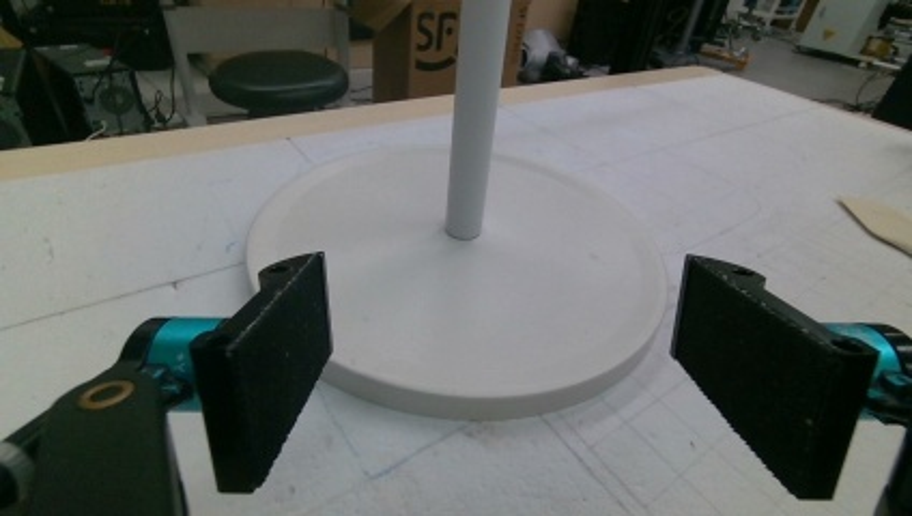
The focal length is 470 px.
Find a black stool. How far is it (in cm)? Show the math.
Pixel: (276, 82)
Endpoints: (209, 84), (347, 84)
Apparent span = 347 − 209 = 138 px
Actual span ≈ 30.3 cm
Distance = focal length × actual span ÷ apparent span = 470 × 30.3 ÷ 138 = 103.2 cm
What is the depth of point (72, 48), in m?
1.36
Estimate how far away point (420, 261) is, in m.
0.22
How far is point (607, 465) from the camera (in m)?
0.16
